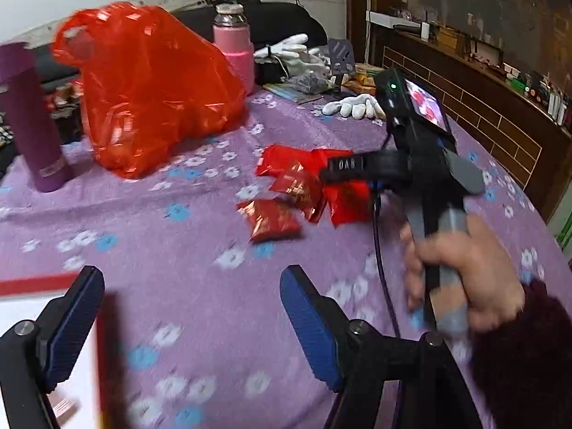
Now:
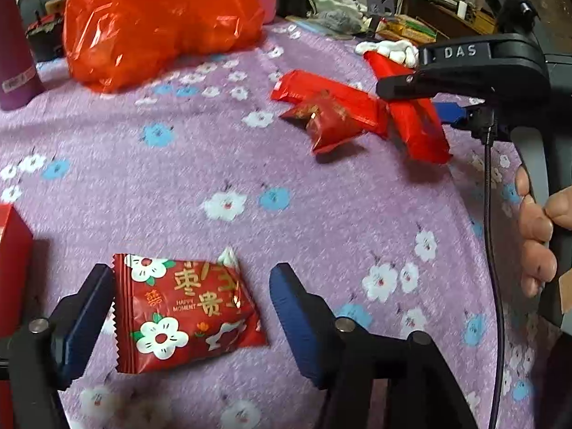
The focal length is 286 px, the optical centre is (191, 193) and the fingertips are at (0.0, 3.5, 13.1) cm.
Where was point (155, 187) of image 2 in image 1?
[184, 249]
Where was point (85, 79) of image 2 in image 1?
[110, 166]
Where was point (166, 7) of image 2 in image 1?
[169, 103]
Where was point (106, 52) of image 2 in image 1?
[128, 146]
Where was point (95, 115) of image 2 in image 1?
[130, 199]
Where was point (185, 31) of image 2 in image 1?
[185, 120]
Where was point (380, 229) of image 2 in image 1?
[338, 259]
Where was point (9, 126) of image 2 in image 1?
[61, 208]
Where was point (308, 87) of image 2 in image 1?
[283, 160]
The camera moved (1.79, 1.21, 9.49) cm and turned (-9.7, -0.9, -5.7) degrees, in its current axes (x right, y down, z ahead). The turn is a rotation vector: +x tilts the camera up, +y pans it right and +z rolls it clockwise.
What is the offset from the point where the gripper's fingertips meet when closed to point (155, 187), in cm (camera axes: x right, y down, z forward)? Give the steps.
In image 1: (184, 249)
Lens distortion: small
Without the rotation = (184, 249) rotated by (9.7, 0.9, 5.7) degrees = (186, 199)
Disparity in x = 186 - 155 = 31 px
Pixels from centre = 186 - 191 = -5 px
Depth = (focal length * move right - pixels from centre * move ahead) / disparity = (286 * 1.79 - (-5) * 9.49) / 31 = (511.94 - (-47.45)) / 31 = 559.39 / 31 = 18.0 cm
Right of the camera = (x - centre x) * depth / focal length = (155 - 191) * 18.0 / 286 = -2.3 cm
Down from the camera = (y - centre y) * depth / focal length = (187 - 193) * 18.0 / 286 = -0.4 cm
From the fingertips = (right, down, depth) - fingertips = (-2.3, -0.4, 18.0) - (0.0, 3.5, 13.1) = (-2.3, -3.9, 4.9) cm
Would the fingertips close on that exact spot? no
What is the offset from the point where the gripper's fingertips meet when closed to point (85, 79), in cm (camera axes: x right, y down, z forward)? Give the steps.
In image 1: (110, 166)
Lens distortion: too large to triangulate
Depth ≈ 28.4 cm
Right of the camera ≈ -11.7 cm
Down from the camera ≈ -12.6 cm
From the fingertips = (right, down, depth) - fingertips = (-11.7, -12.6, 28.4) - (0.0, 3.5, 13.1) = (-11.7, -16.1, 15.3) cm
Would the fingertips close on that exact spot? no
